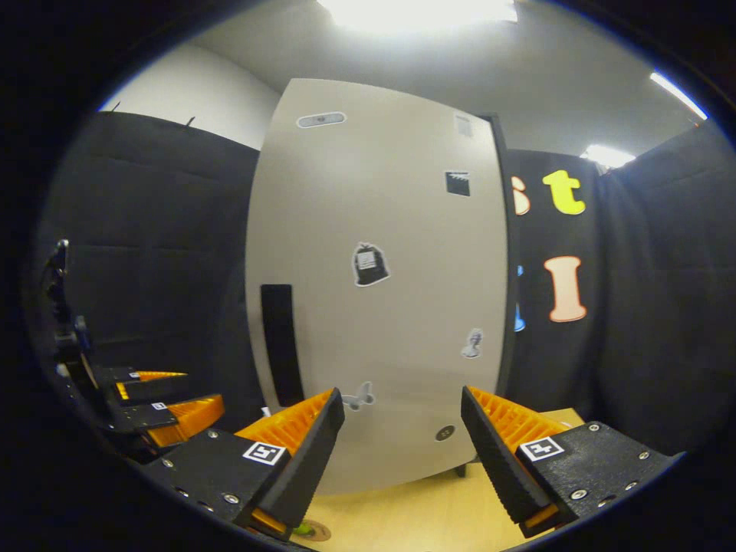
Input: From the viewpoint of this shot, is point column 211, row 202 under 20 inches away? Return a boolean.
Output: false
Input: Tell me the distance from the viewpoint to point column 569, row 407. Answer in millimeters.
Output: approx. 618 millimeters
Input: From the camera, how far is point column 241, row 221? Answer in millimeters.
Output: approx. 829 millimeters
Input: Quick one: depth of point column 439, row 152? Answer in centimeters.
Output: approx. 28.1 centimeters
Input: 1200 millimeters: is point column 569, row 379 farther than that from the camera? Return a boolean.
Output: false
